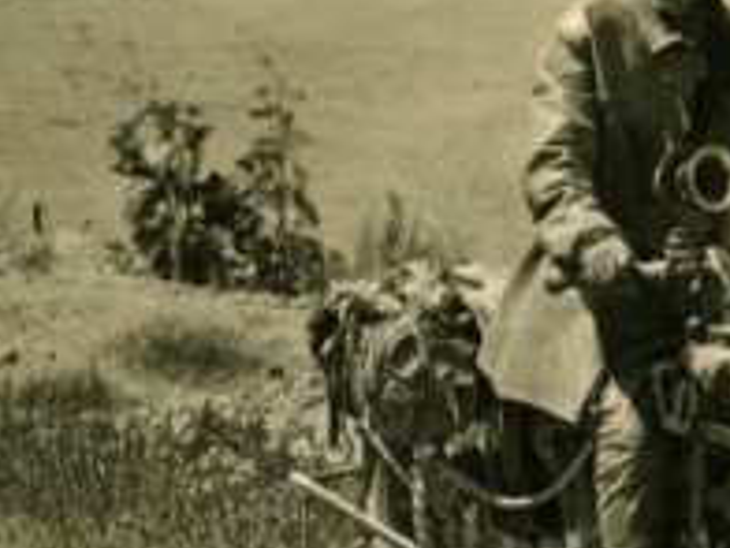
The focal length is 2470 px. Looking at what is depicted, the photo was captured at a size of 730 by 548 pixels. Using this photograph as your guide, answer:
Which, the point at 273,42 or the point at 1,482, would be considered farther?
the point at 273,42

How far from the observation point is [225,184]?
14.4 meters

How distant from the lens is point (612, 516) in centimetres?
576

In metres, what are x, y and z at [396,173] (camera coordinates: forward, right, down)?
(24.94, 0.32, -1.01)

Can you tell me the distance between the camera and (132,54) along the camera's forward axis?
29.1m

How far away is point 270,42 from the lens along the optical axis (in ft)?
101

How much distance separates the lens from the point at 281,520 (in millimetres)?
8414

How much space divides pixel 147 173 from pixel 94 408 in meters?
3.14

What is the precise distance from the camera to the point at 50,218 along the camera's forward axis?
23526 mm

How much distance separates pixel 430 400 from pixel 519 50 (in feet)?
76.2

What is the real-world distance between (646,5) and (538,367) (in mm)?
901

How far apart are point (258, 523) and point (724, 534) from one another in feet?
9.03

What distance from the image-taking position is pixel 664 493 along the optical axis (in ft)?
19.0

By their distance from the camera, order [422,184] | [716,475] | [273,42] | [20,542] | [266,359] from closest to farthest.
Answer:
1. [716,475]
2. [20,542]
3. [266,359]
4. [422,184]
5. [273,42]

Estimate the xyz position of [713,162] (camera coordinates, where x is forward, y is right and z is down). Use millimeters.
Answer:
(5725, 800, -256)

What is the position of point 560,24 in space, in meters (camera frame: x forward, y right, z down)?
(6.00, 0.47, -0.60)

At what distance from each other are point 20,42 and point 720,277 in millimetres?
24347

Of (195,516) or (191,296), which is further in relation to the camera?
(191,296)

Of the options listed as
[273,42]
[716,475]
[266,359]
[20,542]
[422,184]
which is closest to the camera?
[716,475]

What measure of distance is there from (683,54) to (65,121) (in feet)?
72.4

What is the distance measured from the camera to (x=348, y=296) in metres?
6.98

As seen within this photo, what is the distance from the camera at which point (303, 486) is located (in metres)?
7.01

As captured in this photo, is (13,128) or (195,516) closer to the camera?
(195,516)
